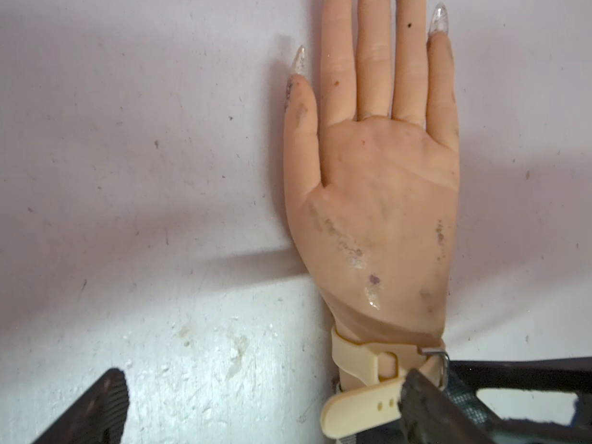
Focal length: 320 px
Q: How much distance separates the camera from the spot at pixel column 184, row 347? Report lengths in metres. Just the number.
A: 0.137
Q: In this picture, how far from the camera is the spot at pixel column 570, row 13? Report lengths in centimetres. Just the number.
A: 33.5
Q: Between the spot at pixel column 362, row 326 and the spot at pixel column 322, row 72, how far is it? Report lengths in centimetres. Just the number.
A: 11.3
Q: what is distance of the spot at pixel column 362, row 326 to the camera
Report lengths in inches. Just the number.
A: 6.1
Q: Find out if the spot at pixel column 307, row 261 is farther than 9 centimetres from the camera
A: yep
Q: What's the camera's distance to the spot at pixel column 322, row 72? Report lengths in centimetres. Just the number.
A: 15.4
